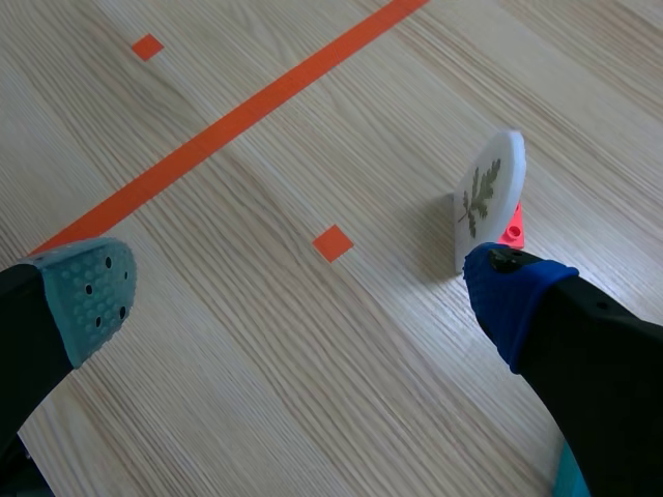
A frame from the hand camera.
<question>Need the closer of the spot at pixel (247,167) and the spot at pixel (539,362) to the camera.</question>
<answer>spot at pixel (539,362)</answer>
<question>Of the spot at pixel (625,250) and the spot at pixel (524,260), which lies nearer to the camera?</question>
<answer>spot at pixel (524,260)</answer>
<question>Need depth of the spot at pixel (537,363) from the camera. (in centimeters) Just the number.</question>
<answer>8.8</answer>
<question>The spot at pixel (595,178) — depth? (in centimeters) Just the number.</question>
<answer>28.7</answer>
